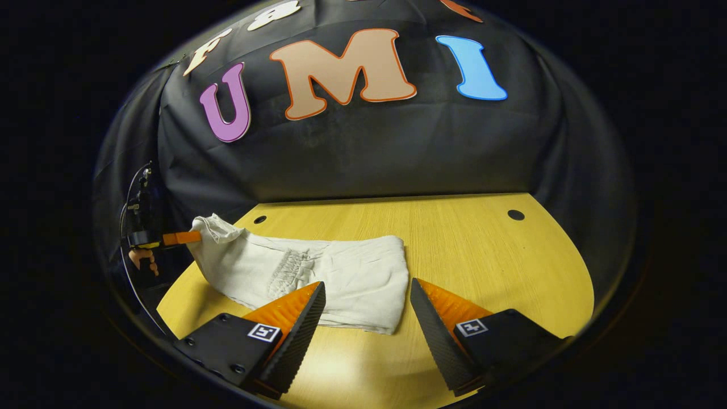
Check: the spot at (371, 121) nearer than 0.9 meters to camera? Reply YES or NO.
YES
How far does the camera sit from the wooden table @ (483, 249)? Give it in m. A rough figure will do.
0.32 meters
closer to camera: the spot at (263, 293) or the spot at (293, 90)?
the spot at (263, 293)
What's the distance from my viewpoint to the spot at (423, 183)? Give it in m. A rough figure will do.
0.54 meters
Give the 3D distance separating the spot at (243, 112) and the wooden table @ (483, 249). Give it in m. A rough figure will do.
0.77 meters
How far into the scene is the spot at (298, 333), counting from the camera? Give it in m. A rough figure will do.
0.07 meters
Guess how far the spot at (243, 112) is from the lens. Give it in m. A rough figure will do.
0.40 meters
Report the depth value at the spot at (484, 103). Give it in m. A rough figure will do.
0.34 meters
